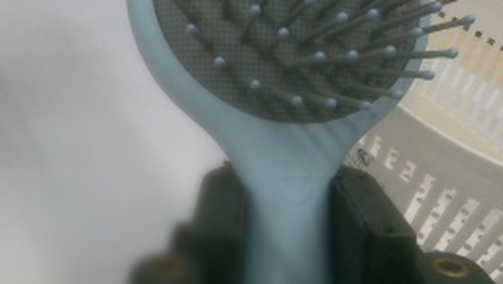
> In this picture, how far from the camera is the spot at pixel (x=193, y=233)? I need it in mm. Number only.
72
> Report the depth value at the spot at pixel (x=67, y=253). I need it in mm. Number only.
212
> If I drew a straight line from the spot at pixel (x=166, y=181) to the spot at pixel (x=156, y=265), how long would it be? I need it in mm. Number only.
186
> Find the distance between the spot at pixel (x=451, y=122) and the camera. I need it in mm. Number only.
267
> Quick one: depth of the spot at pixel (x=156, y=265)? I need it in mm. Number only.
68
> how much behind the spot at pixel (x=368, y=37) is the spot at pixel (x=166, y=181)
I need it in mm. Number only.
161
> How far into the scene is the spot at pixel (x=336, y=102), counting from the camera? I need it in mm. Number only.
90
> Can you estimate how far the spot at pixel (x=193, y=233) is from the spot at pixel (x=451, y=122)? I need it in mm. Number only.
238
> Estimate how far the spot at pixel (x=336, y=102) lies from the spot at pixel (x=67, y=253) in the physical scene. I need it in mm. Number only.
178
